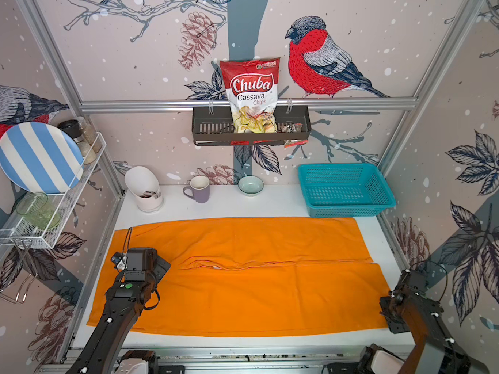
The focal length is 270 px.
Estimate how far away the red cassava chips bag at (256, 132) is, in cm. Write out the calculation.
Endpoints: (234, 132), (277, 132)
Physical size ≈ 14.4 cm
Apparent size = 277 - 234 = 43 px
Distance = focal length * physical size / apparent size = 270 * 14.4 / 43 = 90.4 cm
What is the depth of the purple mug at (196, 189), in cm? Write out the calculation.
Endpoints: (182, 189), (210, 189)
Physical size ≈ 11.9 cm
Apparent size = 210 - 182 = 28 px
Distance = focal length * physical size / apparent size = 270 * 11.9 / 28 = 114.8 cm
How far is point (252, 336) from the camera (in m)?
0.822
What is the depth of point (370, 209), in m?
1.160
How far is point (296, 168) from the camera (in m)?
1.208
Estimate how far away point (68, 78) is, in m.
0.861
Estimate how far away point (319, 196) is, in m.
1.209
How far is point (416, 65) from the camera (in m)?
0.867
